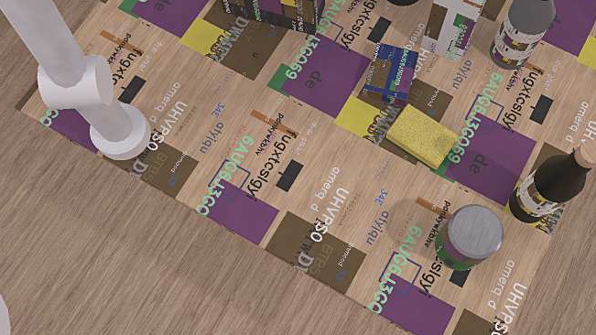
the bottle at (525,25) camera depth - 82.8 centimeters
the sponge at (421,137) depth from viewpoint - 88.4 centimeters
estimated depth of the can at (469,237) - 74.7 centimeters
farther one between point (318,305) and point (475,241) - point (318,305)
